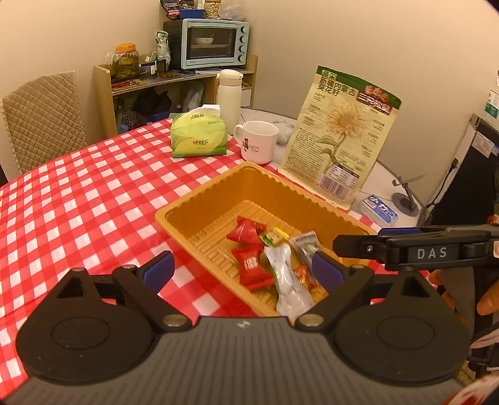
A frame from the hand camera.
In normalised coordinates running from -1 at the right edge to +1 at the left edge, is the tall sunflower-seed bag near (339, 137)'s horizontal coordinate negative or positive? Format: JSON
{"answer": "negative"}
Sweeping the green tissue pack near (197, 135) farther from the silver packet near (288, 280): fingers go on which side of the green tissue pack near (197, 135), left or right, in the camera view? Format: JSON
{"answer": "right"}
